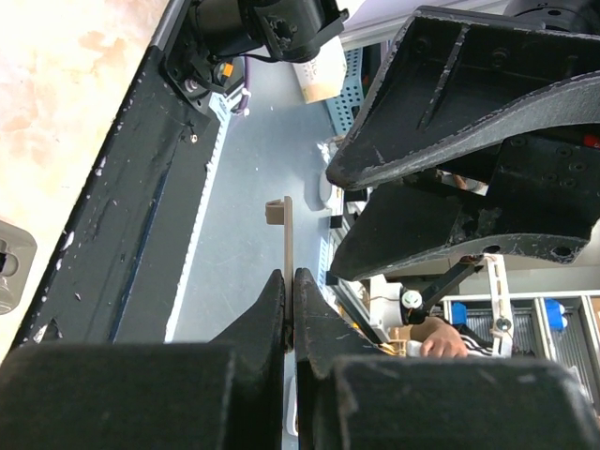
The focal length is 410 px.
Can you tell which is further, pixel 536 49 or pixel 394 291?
pixel 394 291

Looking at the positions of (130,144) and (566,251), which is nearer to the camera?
(566,251)

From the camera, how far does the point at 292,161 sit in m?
0.668

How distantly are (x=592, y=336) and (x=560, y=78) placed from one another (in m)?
3.753

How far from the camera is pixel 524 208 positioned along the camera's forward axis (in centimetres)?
20.1

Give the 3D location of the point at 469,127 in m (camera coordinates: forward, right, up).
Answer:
(0.140, 0.058, 0.034)

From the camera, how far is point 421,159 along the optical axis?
137 mm

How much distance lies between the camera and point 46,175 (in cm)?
26.1

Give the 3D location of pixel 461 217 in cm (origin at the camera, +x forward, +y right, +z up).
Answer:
(20.0, 7.9, 0.4)

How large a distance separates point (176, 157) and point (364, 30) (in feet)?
1.743

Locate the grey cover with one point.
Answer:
(286, 231)

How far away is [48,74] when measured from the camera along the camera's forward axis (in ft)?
0.883

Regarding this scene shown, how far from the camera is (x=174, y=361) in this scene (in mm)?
33

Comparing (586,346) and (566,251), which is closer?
(566,251)

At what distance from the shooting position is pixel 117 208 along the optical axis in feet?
1.029

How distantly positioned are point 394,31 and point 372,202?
662 millimetres

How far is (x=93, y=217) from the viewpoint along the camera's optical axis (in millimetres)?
292

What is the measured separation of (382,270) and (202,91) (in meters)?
0.322
